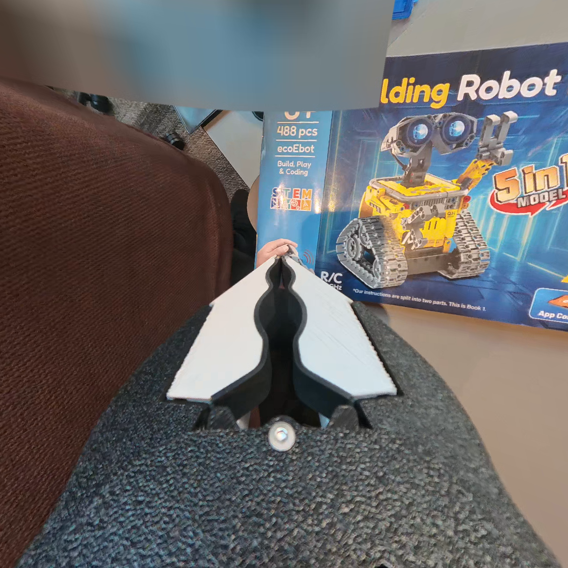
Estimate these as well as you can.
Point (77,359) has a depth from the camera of 8.4cm.
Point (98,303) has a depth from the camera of 9.0cm.
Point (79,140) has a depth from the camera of 8.7cm.
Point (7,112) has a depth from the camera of 8.6cm.
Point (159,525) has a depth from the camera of 4.0cm.
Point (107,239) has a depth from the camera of 9.4cm.
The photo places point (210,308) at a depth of 9.4cm.
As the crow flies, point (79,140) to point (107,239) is 3.6cm.
